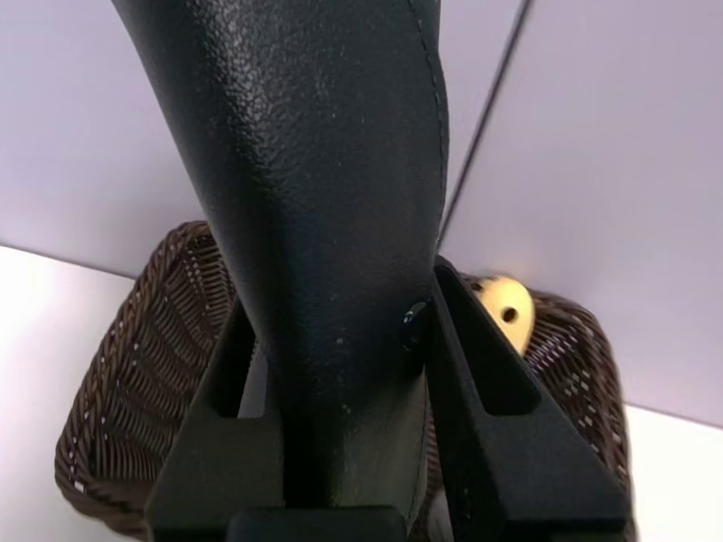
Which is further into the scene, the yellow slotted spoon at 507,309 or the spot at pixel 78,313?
The spot at pixel 78,313
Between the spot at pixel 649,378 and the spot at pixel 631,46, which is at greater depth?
The spot at pixel 649,378
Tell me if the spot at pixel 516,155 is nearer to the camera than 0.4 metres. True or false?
True
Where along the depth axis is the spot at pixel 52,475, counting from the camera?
0.33 metres
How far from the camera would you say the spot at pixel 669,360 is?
0.38 metres
